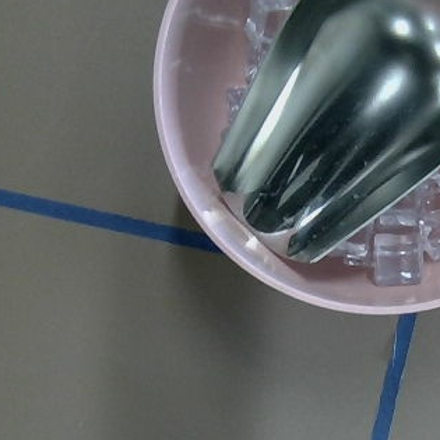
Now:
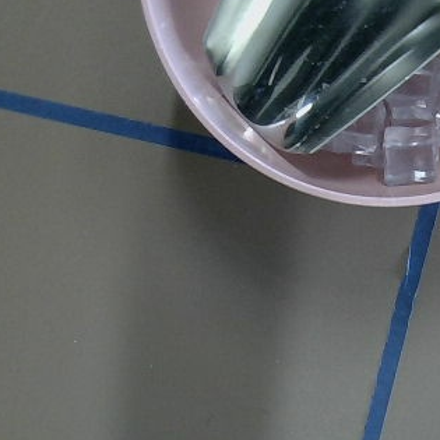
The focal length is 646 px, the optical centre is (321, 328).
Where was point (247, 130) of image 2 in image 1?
[251, 240]
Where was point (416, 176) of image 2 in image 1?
[403, 277]
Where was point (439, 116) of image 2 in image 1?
[422, 223]
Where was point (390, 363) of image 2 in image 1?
[379, 439]
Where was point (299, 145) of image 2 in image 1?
[301, 253]
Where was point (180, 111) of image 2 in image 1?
[182, 210]
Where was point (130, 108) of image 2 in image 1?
[135, 207]
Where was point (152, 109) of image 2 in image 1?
[157, 209]
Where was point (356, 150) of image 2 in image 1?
[348, 254]
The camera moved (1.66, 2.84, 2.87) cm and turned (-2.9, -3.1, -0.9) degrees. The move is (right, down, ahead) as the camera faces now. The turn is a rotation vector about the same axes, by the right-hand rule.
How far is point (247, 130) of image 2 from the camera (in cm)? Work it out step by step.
Match in image 1: (251, 240)
Lens distortion: small
With the camera's turn undone = (251, 240) rotated by (2.9, 3.1, 0.9) degrees = (287, 206)
Shift in y = 206 - 130 = 76 px
Pixels from centre = 206 - 328 = -122 px
Depth = (focal length · move down - pixels from centre · move ahead) / shift = (646 · 2.84 - (-122) · 2.87) / 76 = (1834.64 - (-350.14)) / 76 = 2184.78 / 76 = 28.7 cm
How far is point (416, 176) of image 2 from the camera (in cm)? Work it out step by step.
Match in image 1: (403, 277)
Lens distortion: small
With the camera's turn undone = (403, 277) rotated by (2.9, 3.1, 0.9) degrees = (440, 245)
Shift in y = 245 - 176 = 69 px
Pixels from centre = 245 - 328 = -83 px
Depth = (focal length · move down - pixels from centre · move ahead) / shift = (646 · 2.84 - (-83) · 2.87) / 69 = (1834.64 - (-238.21)) / 69 = 2072.85 / 69 = 30.0 cm
